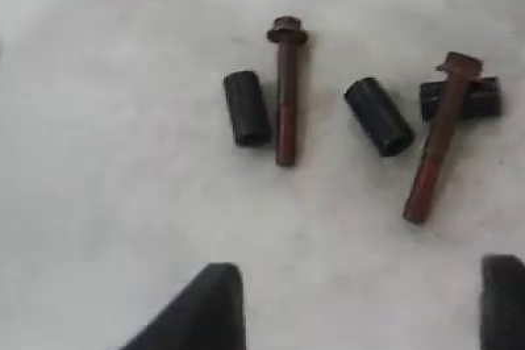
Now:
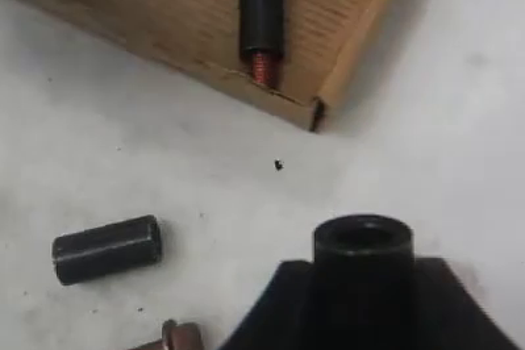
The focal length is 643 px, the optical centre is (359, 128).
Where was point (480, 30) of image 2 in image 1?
out of view
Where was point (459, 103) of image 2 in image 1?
out of view
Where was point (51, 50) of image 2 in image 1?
out of view
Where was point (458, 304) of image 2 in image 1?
on the gripper
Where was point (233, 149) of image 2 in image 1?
out of view
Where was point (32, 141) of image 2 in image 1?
[437, 41]
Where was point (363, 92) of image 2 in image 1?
out of view
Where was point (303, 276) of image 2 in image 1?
on the gripper
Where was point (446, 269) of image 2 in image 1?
on the gripper
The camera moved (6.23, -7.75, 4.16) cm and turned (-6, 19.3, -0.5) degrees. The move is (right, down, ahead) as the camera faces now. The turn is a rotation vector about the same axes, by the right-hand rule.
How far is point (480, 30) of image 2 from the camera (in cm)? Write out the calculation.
Match in image 1: out of view, so can't triangulate
Depth by eye ≈ 28.2 cm
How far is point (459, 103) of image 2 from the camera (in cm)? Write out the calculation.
Match in image 1: out of view, so can't triangulate
Depth by eye ≈ 27.2 cm
